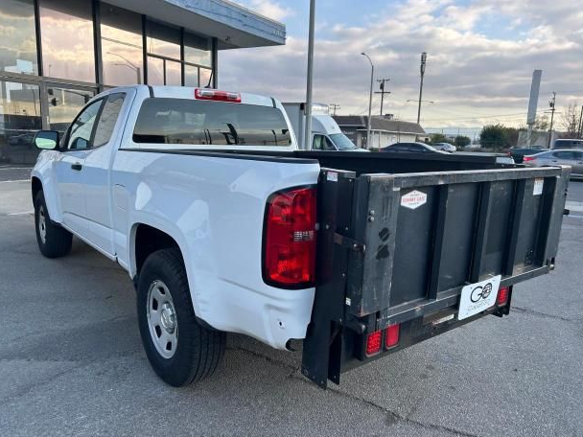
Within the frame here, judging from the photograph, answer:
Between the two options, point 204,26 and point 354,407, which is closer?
point 354,407

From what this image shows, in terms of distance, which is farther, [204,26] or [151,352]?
[204,26]

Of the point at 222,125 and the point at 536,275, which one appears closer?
the point at 536,275

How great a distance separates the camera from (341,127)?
61.6 meters

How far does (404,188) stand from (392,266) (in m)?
0.38

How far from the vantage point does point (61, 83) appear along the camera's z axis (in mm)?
13414

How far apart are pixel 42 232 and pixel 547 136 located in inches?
2242

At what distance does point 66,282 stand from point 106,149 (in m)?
2.03

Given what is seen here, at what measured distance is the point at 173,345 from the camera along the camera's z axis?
2.91 metres

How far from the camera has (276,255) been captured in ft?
6.94

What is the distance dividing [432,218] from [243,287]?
104 cm

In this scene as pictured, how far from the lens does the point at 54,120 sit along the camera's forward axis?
1356cm

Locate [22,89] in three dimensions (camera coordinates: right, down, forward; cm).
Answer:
(-773, -371, 1271)

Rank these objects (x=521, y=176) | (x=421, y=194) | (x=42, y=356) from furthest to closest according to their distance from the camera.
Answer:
(x=42, y=356) → (x=521, y=176) → (x=421, y=194)

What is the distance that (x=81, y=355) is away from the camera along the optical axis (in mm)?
3370

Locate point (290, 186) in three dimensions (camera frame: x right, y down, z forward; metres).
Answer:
(-0.01, -0.15, 2.05)

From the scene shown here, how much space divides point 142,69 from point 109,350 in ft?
47.2

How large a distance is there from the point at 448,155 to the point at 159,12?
13.9 meters

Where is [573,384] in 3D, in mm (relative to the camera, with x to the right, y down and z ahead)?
(1971, 1161, 3147)

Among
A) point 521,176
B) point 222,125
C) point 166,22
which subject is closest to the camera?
point 521,176

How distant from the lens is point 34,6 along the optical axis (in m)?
12.6

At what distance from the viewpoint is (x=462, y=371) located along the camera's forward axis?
3.32 m

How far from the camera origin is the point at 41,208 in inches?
226
